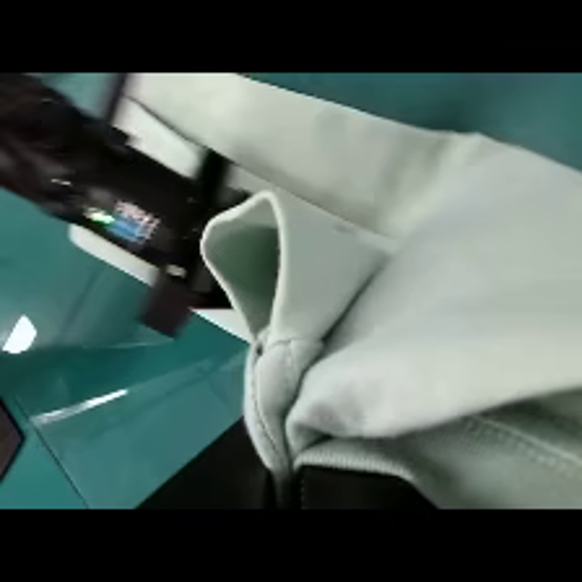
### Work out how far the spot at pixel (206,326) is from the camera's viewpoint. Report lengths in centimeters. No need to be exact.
48

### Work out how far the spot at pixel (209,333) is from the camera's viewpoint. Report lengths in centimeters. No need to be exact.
48

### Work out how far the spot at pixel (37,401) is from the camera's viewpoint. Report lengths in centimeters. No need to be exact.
62

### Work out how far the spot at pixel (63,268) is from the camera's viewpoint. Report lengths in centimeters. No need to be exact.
59

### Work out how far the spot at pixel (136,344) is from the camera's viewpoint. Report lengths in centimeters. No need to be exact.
53

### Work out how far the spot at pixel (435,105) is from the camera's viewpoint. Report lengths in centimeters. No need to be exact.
37

